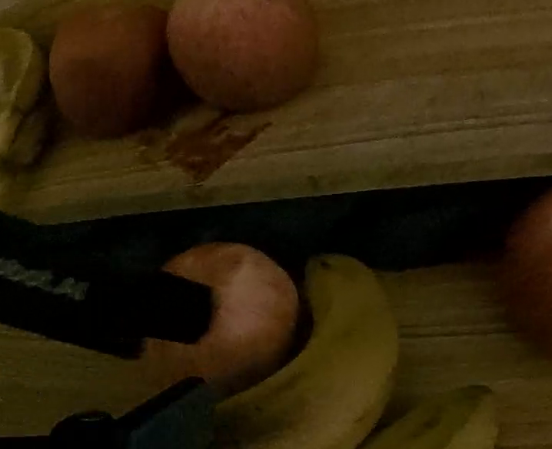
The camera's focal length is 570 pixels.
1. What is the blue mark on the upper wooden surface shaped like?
The mark on the upper wooden surface is reddish-brown, not blue, and it is an irregular patch.
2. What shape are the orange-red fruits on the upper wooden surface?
They are round, roughly like balls.
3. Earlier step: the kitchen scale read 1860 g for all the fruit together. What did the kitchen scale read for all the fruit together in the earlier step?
The kitchen scale read 1860 g.
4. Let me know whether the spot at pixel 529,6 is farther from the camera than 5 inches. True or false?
true
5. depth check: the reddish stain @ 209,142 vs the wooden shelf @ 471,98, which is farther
reddish stain
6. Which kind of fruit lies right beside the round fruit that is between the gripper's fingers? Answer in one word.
Banana
